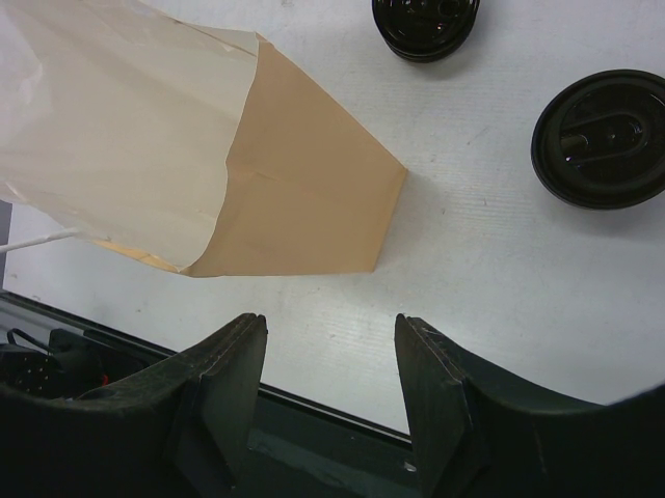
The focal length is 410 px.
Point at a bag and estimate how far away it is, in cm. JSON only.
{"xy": [234, 181], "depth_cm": 17.8}
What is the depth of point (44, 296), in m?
0.642
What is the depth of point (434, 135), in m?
0.399
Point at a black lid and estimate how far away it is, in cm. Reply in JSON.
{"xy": [599, 135], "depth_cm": 25.2}
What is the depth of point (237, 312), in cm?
49.0
